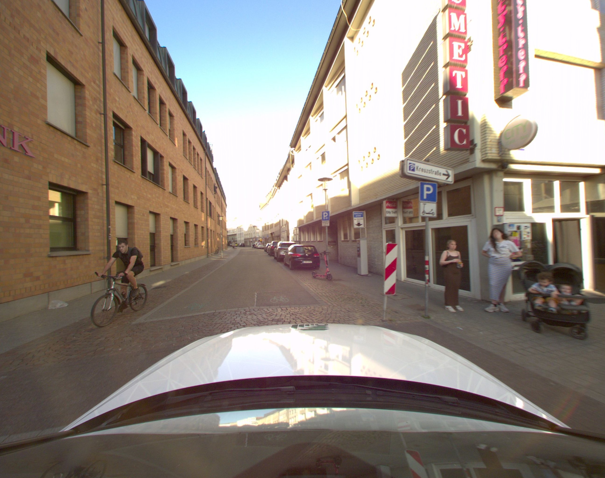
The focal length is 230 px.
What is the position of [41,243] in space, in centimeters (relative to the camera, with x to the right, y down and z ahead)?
(-724, 15, 619)

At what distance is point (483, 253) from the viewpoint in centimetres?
516

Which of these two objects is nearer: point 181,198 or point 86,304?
point 86,304

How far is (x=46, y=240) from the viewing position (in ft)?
20.7

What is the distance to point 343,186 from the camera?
1412 cm

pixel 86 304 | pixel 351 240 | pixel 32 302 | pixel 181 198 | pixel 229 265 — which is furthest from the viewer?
pixel 181 198

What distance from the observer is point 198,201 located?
23.1m

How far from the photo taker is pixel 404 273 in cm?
843

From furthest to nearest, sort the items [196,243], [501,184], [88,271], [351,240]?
[196,243], [351,240], [88,271], [501,184]

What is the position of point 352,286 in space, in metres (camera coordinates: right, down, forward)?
(1.64, 1.73, 8.08)

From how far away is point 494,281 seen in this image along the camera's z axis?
15.8 feet

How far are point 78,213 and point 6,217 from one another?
9.22ft

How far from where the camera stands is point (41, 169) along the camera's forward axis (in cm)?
626

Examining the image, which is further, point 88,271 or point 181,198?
point 181,198

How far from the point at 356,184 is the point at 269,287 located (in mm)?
6635

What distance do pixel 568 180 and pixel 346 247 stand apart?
9.31 m

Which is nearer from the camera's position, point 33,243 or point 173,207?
point 33,243

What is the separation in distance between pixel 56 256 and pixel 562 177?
46.7ft

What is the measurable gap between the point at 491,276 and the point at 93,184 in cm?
1244

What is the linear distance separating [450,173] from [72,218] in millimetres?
11515

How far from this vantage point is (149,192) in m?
12.5

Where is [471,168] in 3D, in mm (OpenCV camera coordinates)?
(3695, -1542, 5089)

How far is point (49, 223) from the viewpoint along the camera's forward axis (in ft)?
21.1
